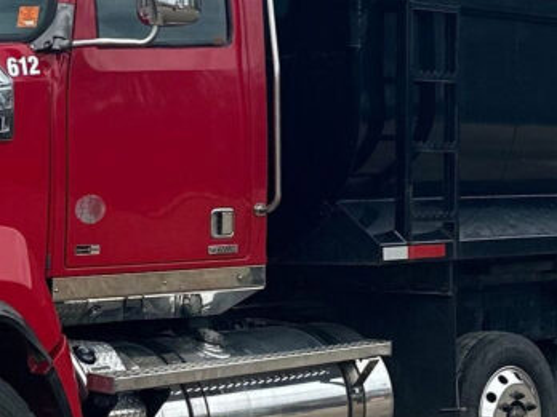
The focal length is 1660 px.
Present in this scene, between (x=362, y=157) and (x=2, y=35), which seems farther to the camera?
(x=362, y=157)

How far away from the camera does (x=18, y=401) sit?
17.4 feet

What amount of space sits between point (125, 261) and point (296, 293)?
1675 mm

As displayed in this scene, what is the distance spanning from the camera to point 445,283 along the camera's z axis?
759 centimetres

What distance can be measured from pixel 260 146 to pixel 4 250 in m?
1.60

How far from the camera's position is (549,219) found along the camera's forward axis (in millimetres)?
8387

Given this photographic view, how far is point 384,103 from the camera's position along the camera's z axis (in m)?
7.30

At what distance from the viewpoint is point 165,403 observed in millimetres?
6058

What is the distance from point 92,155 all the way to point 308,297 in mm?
1984

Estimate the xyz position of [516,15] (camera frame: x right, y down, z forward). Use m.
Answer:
(1.12, -0.91, 8.06)

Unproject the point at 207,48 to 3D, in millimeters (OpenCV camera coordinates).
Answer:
(-276, -617, 6433)

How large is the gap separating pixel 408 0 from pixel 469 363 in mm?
1701

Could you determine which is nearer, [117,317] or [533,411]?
[117,317]

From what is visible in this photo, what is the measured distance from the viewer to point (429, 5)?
747 centimetres

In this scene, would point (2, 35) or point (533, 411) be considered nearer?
point (2, 35)

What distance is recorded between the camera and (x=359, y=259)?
7.21 m

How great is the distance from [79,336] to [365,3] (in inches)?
77.1

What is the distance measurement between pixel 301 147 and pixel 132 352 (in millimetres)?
1490

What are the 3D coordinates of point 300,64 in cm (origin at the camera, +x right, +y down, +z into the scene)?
(9, -62, 722)

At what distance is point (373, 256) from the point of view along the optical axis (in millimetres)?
7181

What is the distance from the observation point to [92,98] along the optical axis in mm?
5902
